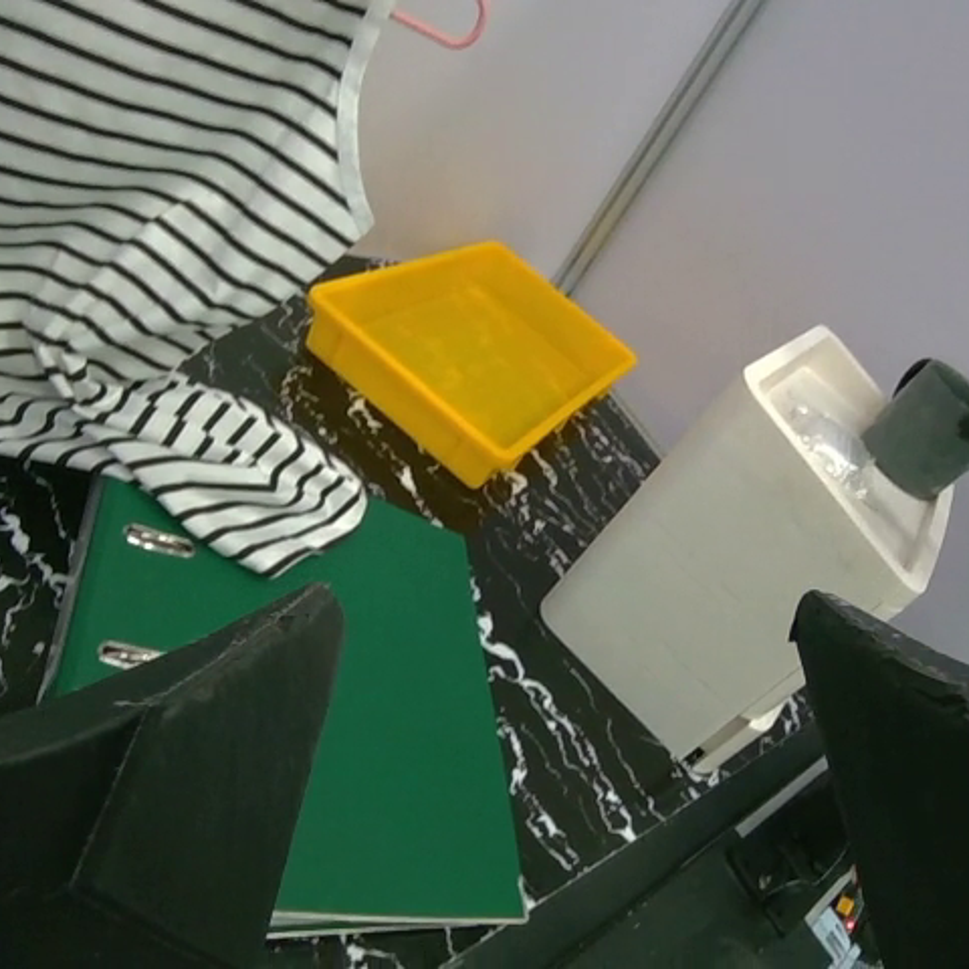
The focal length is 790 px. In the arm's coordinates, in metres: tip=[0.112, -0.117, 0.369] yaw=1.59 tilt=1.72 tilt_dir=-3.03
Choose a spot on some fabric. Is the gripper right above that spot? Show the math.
Fabric: pixel (146, 172)
Going straight down, the gripper lands: below the image
Offset right in the image ≈ -0.196 m
Offset up in the image ≈ 0.360 m
Image right, in the arm's axes = (cos(yaw), sin(yaw)) = (cos(1.59), sin(1.59)) = (-0.019, 1.000)
Image up, in the arm's axes = (-sin(yaw), cos(yaw)) = (-1.000, -0.019)
Move = offset right · image right + offset up · image up = -0.196 · (-0.019, 1.000) + 0.360 · (-1.000, -0.019) = (-0.356, -0.203) m
Target = tip + move = (0.112, -0.117) + (-0.356, -0.203) = (-0.244, -0.320) m
Length of the move = √((-0.356)² + (-0.203)²) = 0.410 m
Lined up (within 0.02 m)? 0.410 ≥ 0.02, so no
